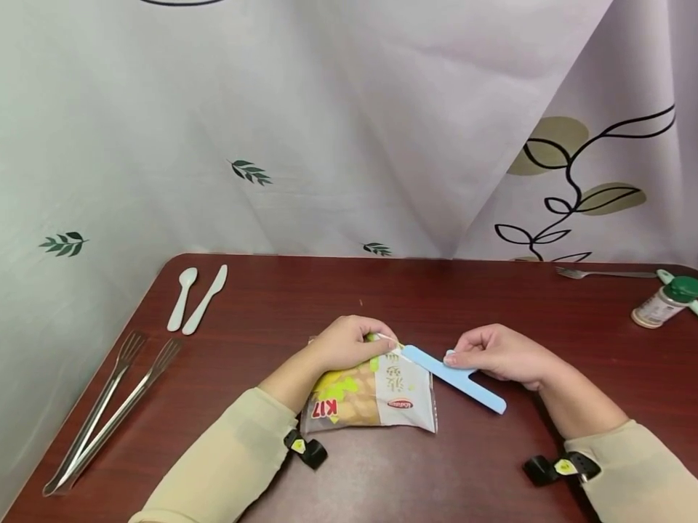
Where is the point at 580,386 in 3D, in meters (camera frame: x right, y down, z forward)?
(0.262, 0.158, 0.394)

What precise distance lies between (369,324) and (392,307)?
103mm

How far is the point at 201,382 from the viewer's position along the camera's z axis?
1.636 feet

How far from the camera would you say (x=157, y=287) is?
2.075 ft

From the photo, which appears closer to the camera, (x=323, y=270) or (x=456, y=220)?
(x=456, y=220)

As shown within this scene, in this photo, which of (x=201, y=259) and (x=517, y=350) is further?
(x=201, y=259)

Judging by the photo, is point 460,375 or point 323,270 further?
point 323,270

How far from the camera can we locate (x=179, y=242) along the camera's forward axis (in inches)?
26.19

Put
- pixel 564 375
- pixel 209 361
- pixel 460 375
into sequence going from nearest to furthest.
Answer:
pixel 564 375 < pixel 460 375 < pixel 209 361

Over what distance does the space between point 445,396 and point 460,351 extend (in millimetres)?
71

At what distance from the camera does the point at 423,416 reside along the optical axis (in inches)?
16.80

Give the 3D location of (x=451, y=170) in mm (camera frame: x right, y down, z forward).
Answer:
(109, -107, 363)

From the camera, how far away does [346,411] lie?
0.441 metres

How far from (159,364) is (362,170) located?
0.447 metres

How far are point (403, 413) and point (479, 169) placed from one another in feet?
1.109

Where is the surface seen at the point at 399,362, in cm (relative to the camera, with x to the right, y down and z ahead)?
(7.2, 16.0, 48.2)

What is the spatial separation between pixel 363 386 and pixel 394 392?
4.2cm

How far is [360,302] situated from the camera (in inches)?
23.39

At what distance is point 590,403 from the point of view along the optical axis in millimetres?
378

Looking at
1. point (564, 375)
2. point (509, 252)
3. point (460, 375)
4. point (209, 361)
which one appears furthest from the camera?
point (509, 252)

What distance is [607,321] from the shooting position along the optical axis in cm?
54.5

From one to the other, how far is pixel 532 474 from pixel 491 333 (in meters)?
0.181

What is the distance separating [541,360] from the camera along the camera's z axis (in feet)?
1.391
